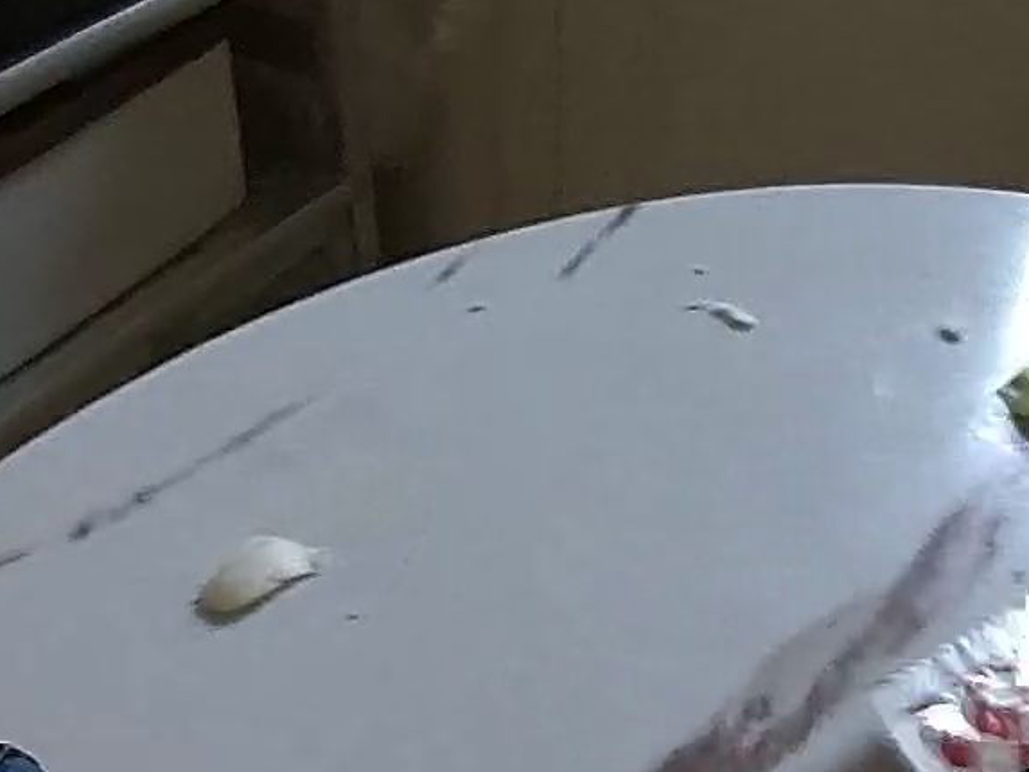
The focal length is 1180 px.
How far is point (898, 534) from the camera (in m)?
0.24
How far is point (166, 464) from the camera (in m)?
0.26
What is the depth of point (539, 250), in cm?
31.2
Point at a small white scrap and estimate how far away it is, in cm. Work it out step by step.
Location: (263, 566)
Opposite edges: (196, 605), (301, 544)
Size in the image = sqrt((301 - 196)^2 + (605 - 544)^2) = 121 px
True size ≈ 2.5 cm
Depth = focal length * true size / size in the image = 1180 * 2.5 / 121 = 24.4 cm
